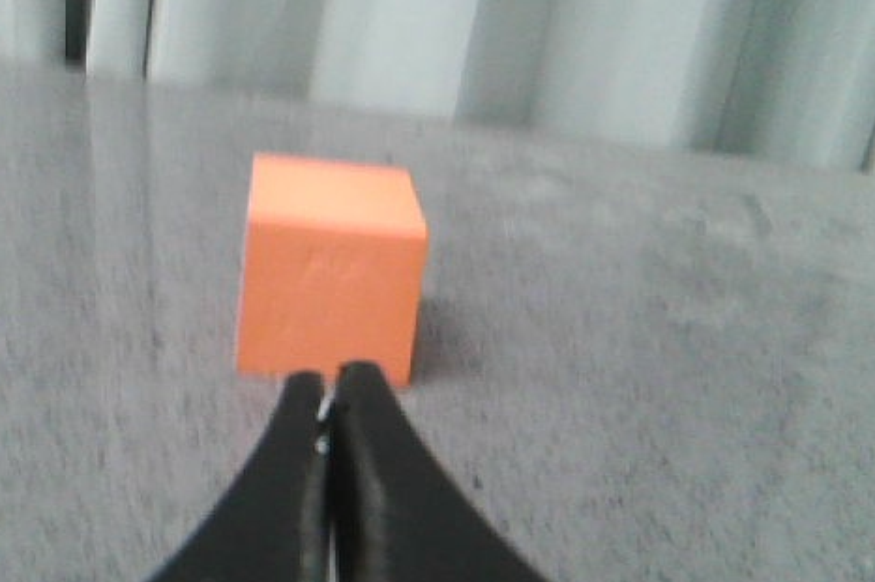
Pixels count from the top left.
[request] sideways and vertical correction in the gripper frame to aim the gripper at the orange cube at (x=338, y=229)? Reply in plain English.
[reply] The alignment correction needed for the orange cube at (x=338, y=229) in gripper coordinates is 0.1 centimeters left and 5.1 centimeters down.
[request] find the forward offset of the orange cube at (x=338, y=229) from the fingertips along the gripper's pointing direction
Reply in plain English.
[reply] The forward distance from the fingertips along the tool axis to the orange cube at (x=338, y=229) is 18.4 centimeters.
